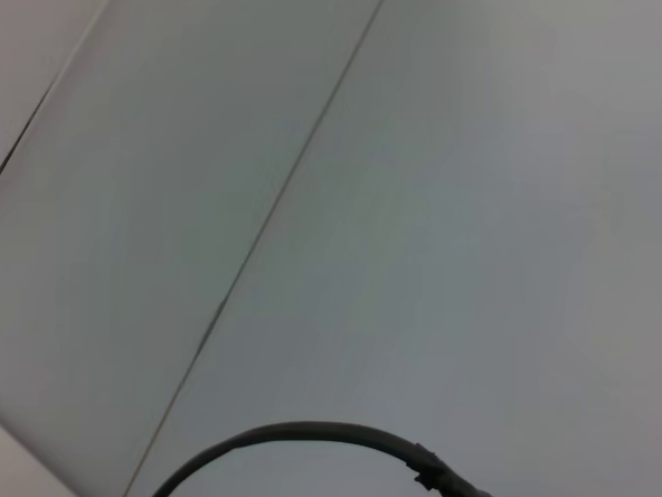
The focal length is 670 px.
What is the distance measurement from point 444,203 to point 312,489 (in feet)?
0.767

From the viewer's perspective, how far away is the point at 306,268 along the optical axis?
56.4cm

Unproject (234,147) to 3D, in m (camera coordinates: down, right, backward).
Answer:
(-0.097, -0.093, -0.650)

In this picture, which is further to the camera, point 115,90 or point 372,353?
point 115,90

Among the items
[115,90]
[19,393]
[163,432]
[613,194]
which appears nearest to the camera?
[613,194]

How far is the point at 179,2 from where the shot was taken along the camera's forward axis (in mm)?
758

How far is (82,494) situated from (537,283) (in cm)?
43.0

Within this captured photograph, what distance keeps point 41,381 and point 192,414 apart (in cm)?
19.4

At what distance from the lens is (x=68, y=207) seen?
738mm

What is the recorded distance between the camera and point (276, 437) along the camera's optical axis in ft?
1.715

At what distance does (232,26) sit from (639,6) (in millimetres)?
392

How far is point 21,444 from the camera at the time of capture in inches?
25.58

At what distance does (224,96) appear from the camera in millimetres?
679

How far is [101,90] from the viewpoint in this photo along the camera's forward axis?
30.62 inches

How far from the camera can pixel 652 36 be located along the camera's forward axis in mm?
482

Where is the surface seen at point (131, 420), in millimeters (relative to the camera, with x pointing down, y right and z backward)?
(152, -176, -602)

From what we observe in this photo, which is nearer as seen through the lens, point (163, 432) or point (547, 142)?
point (547, 142)

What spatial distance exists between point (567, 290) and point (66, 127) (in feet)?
1.946

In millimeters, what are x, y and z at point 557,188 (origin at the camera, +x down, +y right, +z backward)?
(-42, 159, -478)

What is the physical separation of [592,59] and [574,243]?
14.2 cm

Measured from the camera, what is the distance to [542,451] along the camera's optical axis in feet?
1.400

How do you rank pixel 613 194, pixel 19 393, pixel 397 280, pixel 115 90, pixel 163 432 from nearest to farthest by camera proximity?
1. pixel 613 194
2. pixel 397 280
3. pixel 163 432
4. pixel 19 393
5. pixel 115 90

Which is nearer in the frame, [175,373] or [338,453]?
[338,453]
